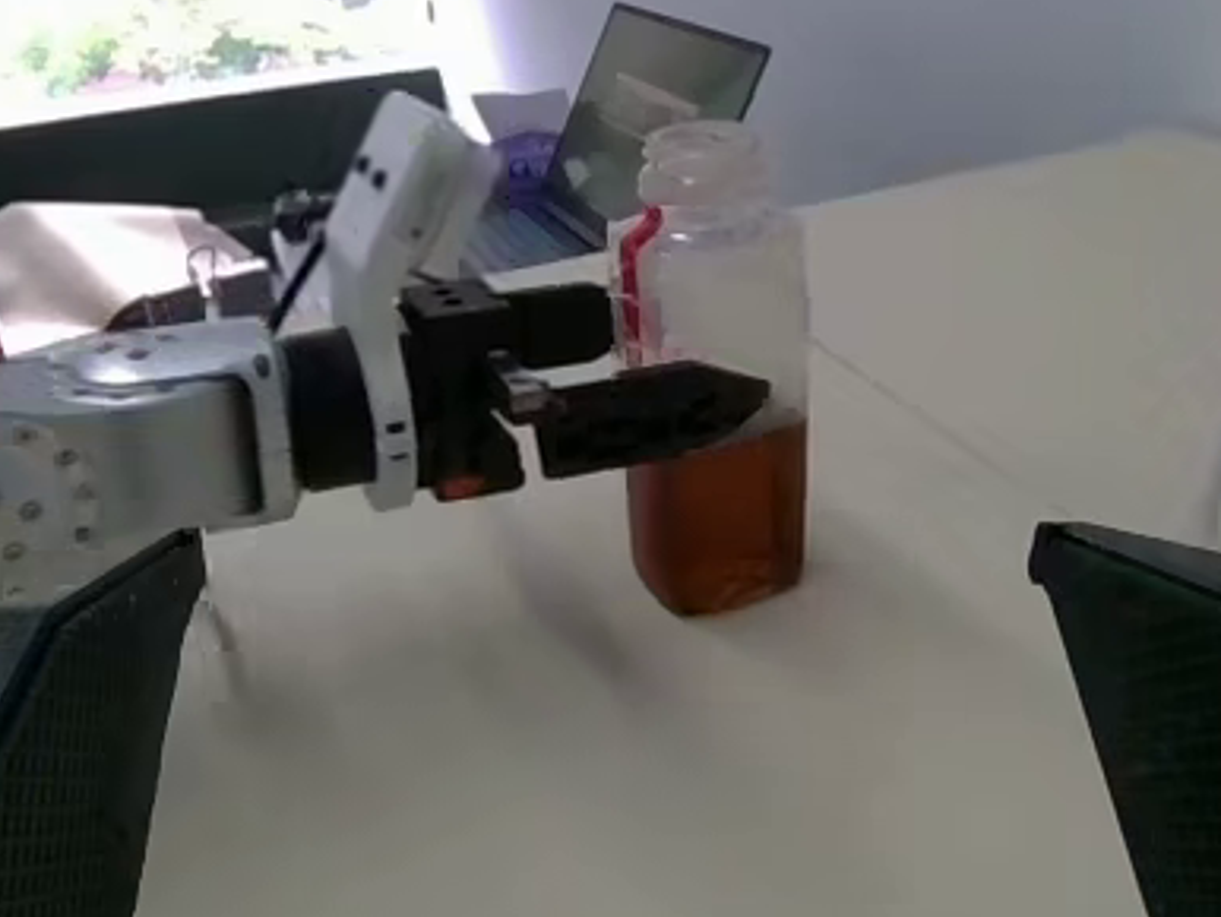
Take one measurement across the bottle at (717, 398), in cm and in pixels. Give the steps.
Actual span ≈ 15.9 cm
Endpoints: (697, 123), (734, 609)
Span in the image = √((734 - 697)² + (609 - 123)²) = 487 px
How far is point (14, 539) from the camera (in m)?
0.310
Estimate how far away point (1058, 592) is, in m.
0.100
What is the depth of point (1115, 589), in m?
0.090
